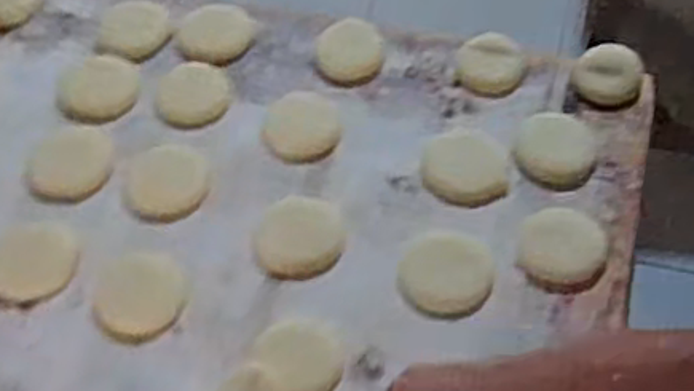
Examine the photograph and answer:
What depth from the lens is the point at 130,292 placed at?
0.620 m

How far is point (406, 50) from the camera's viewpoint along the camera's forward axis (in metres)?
0.728

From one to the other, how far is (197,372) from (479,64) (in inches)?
11.49

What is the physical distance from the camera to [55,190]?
26.86 inches

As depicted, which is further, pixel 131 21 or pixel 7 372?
pixel 131 21

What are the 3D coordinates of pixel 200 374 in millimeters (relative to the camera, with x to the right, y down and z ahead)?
(-84, 103, 588)

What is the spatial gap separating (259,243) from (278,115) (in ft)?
0.337

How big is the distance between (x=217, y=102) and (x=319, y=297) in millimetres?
175

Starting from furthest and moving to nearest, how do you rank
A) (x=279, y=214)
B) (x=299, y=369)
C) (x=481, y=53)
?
(x=481, y=53)
(x=279, y=214)
(x=299, y=369)

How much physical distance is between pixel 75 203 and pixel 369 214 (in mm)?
191

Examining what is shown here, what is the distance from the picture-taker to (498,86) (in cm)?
70.7

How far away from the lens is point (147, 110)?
0.714 m

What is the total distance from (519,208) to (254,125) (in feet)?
0.614

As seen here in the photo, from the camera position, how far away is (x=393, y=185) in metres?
0.663

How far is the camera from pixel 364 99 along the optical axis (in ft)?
2.319

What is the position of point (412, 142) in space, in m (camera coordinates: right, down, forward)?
(0.044, -0.035, 0.683)

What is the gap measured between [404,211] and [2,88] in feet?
0.979

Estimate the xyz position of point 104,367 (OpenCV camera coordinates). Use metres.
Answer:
(-0.139, 0.100, 0.596)

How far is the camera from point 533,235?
0.635m

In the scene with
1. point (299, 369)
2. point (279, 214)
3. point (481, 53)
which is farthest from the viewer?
point (481, 53)

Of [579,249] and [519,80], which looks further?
[519,80]

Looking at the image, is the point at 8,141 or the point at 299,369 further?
the point at 8,141

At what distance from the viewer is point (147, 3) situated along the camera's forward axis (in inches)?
30.35
